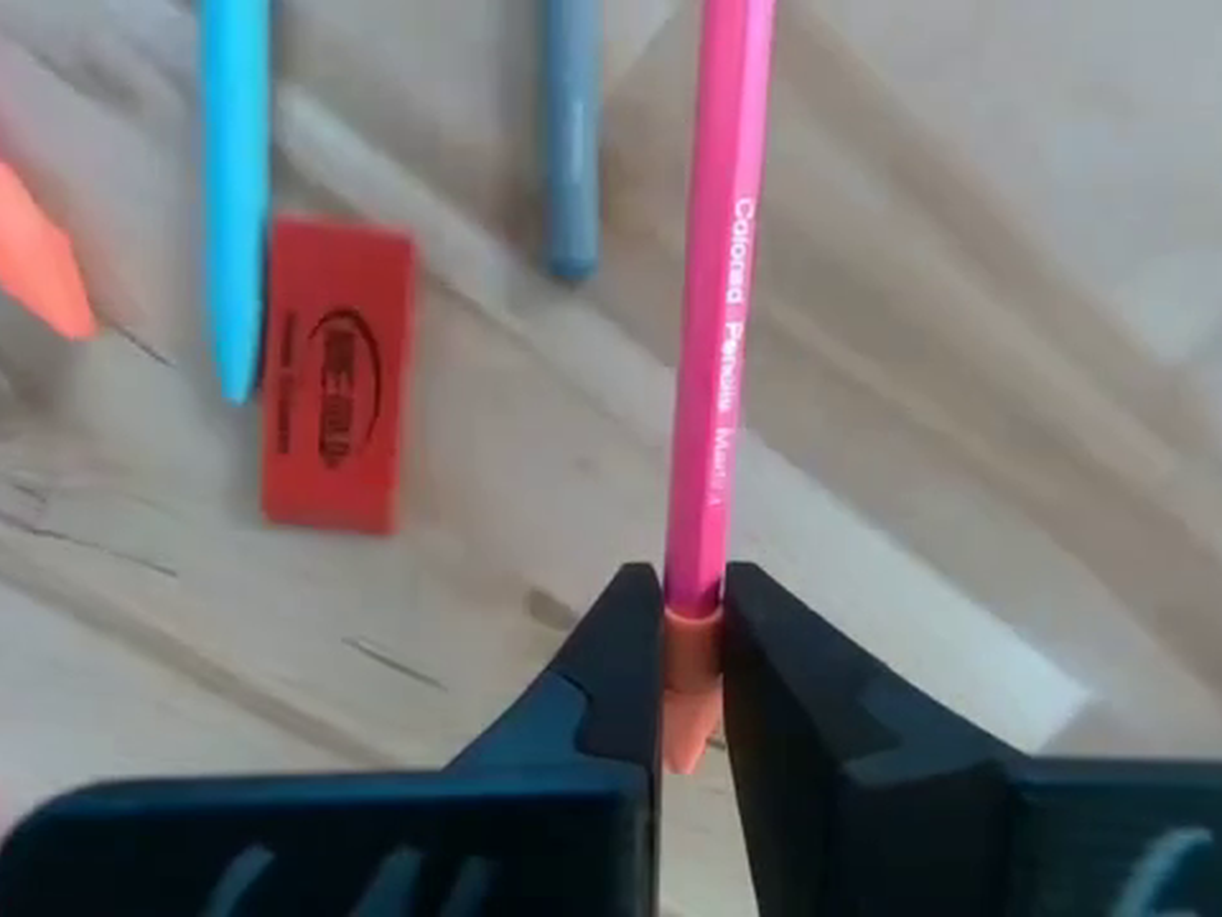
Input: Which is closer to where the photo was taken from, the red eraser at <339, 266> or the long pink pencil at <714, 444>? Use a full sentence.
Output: Of the red eraser at <339, 266> and the long pink pencil at <714, 444>, the lower depth value goes to the long pink pencil.
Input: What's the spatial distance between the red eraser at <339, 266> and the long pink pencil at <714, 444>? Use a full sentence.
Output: Measured in 3D, the distance from the red eraser at <339, 266> to the long pink pencil at <714, 444> is 2.6 inches.
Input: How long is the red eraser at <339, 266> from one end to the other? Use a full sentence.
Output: Based on the photo, the length of the red eraser at <339, 266> is estimated at 1.9 inches.
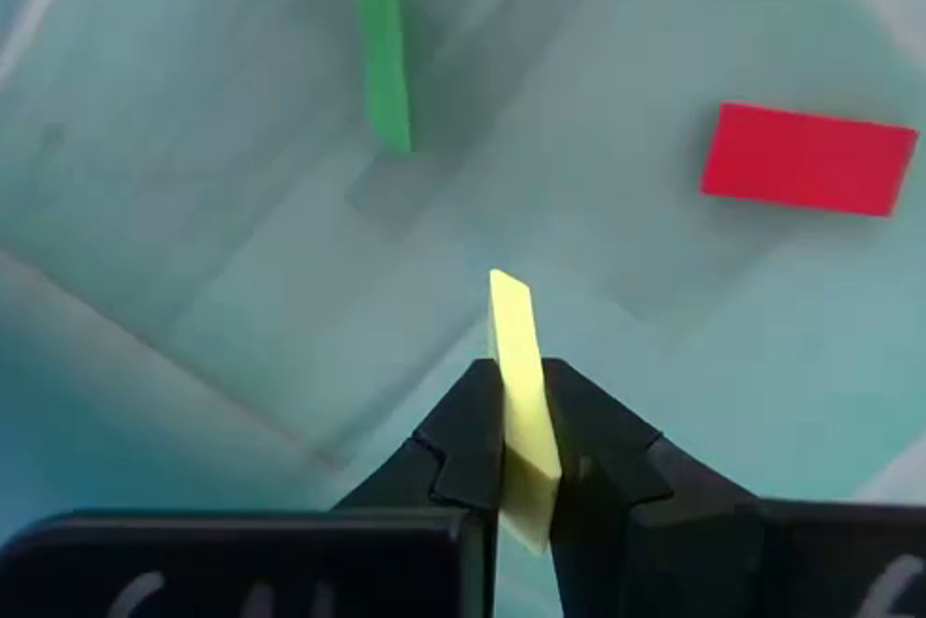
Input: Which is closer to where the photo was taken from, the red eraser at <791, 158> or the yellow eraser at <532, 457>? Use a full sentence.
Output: Of the red eraser at <791, 158> and the yellow eraser at <532, 457>, the lower depth value goes to the yellow eraser.
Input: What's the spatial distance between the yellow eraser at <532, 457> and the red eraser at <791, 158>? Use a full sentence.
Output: Measured in 3D, the distance from the yellow eraser at <532, 457> to the red eraser at <791, 158> is 3.8 inches.
